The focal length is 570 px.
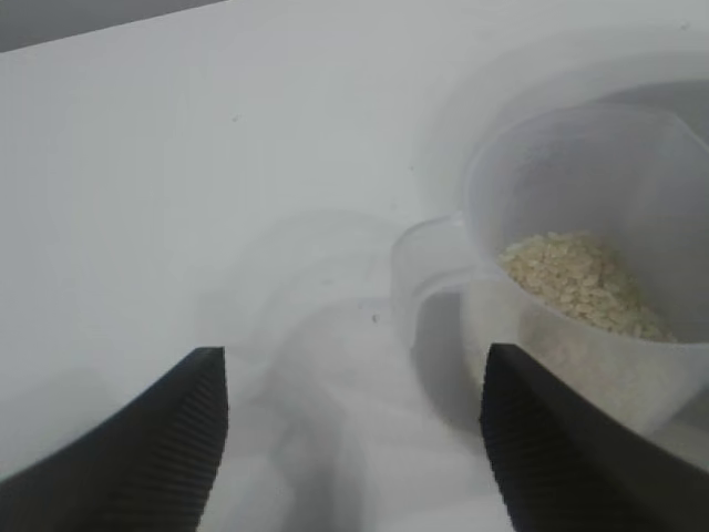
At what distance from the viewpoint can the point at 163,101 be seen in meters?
0.292

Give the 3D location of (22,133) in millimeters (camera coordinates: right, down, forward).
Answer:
(-166, -60, 283)

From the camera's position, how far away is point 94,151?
26.9 cm

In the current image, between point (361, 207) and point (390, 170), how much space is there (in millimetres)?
26

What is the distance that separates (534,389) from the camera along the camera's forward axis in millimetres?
97

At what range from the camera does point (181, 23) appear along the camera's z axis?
1.128 ft

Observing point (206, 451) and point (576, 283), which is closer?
point (206, 451)

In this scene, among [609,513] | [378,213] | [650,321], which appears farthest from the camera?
[378,213]

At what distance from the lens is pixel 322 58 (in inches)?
12.13

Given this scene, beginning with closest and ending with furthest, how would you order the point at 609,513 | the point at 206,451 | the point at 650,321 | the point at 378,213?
the point at 609,513
the point at 206,451
the point at 650,321
the point at 378,213

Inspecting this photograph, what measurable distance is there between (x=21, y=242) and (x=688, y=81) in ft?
1.016

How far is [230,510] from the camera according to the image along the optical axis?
0.162 meters

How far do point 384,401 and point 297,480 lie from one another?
0.115ft

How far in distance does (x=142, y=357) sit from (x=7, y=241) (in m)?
0.091

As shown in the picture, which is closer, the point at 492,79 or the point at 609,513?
the point at 609,513

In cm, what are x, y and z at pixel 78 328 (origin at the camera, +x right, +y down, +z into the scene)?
(-10.1, 2.7, 20.6)

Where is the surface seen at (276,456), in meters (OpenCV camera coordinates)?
(-0.025, 0.060, 0.172)

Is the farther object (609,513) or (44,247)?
(44,247)

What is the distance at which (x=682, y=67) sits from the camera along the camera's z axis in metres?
0.283

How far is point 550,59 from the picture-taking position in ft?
0.969

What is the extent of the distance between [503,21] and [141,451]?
1.015ft

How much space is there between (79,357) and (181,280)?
4.2 cm

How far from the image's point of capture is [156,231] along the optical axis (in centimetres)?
23.2
